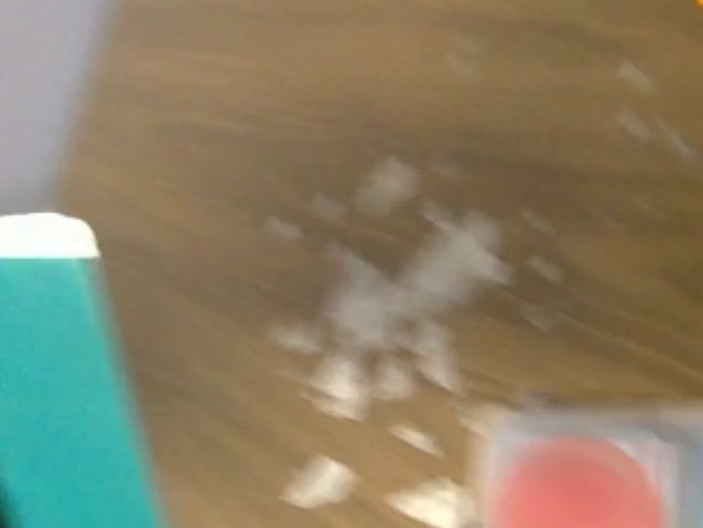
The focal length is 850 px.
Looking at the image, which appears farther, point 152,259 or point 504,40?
point 152,259

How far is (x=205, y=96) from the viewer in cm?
49.9

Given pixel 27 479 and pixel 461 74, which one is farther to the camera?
pixel 461 74

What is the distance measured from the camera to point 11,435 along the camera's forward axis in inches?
5.47

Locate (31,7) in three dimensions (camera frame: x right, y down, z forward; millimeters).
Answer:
(-245, -196, 695)

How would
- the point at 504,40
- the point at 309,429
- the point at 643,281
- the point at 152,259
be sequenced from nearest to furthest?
the point at 643,281
the point at 504,40
the point at 309,429
the point at 152,259

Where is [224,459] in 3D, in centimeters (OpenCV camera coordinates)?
(-5.7, 8.9, 38.5)

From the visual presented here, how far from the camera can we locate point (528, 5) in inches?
11.96

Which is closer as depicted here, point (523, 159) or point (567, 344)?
point (567, 344)

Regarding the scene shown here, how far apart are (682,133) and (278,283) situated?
0.200 metres

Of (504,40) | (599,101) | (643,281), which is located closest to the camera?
(643,281)

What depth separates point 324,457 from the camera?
32.8cm

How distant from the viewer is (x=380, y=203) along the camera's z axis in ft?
1.121

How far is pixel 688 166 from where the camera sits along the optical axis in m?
0.233

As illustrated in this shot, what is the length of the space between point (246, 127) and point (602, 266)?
9.85 inches

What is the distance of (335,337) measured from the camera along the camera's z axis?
1.124ft

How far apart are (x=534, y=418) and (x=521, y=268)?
5.0 centimetres

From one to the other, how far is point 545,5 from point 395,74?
0.256ft

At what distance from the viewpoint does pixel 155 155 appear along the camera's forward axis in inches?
21.12

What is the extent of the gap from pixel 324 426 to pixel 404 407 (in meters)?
0.046

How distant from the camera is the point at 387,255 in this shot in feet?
1.081

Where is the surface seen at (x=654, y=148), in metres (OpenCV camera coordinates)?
(0.088, -0.033, 0.244)

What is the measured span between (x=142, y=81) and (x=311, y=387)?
1.029 feet
